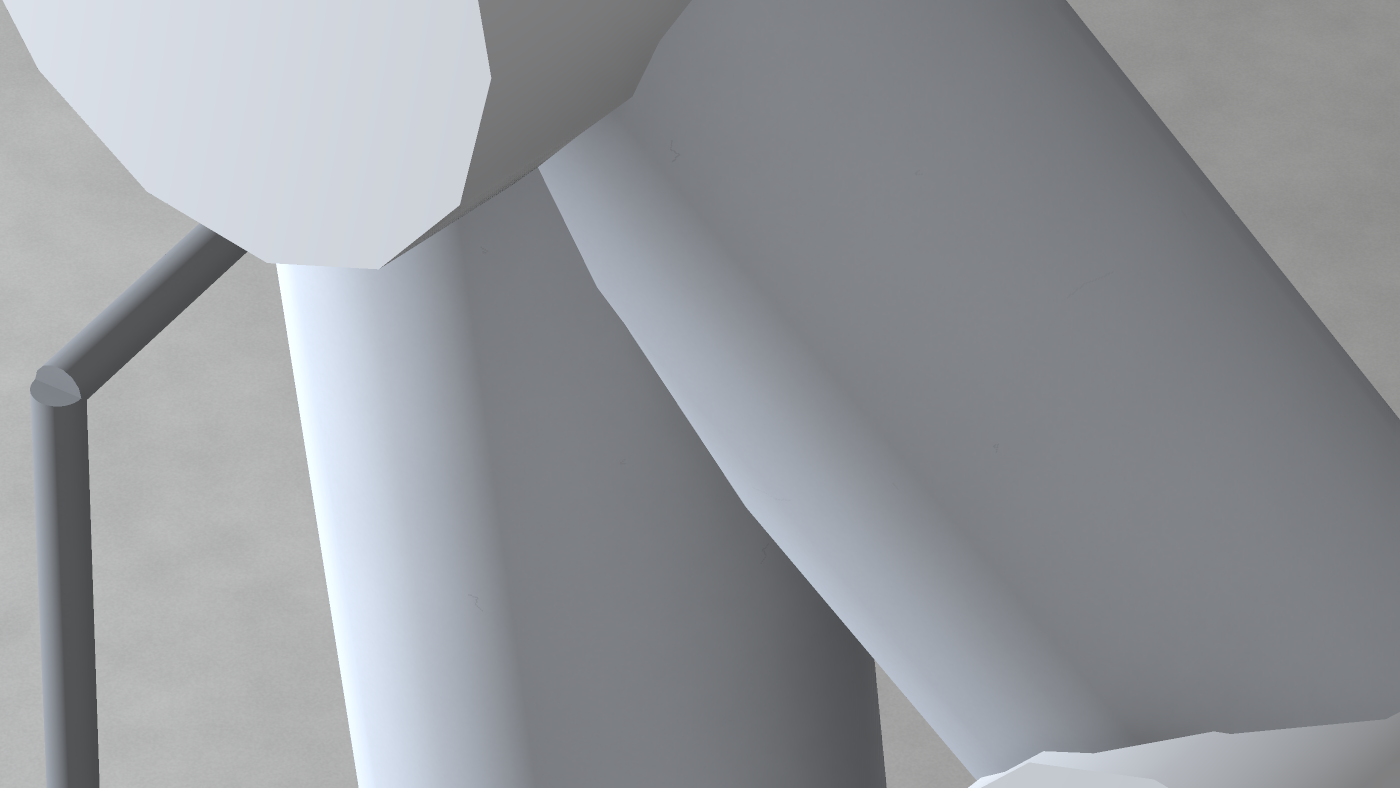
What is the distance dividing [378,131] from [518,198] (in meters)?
0.037

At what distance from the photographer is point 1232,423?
0.796 meters

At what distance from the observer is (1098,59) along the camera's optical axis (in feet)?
2.642

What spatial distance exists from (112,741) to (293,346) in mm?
527

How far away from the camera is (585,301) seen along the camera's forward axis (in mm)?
795

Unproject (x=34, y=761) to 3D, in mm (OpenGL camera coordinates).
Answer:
(-160, -88, -1345)

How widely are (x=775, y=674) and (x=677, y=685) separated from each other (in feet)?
0.056

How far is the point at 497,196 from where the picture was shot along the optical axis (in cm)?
78.5

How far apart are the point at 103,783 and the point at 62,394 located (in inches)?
11.00

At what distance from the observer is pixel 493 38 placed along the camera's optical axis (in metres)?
0.730

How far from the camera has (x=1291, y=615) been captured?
0.799 m

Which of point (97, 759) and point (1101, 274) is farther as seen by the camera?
point (97, 759)

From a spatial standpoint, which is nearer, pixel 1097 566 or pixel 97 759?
pixel 1097 566

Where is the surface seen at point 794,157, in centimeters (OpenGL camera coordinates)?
(1.3, 3.3, -77.2)

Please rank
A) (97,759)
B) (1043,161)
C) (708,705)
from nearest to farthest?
(1043,161)
(708,705)
(97,759)

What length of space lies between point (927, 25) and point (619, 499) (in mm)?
87

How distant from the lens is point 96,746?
1.136 metres

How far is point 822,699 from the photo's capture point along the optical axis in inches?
33.61

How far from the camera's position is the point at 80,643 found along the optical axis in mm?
1114

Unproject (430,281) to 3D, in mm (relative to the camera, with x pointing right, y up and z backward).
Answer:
(-38, 16, -796)

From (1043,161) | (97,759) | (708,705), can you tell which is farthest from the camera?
(97,759)
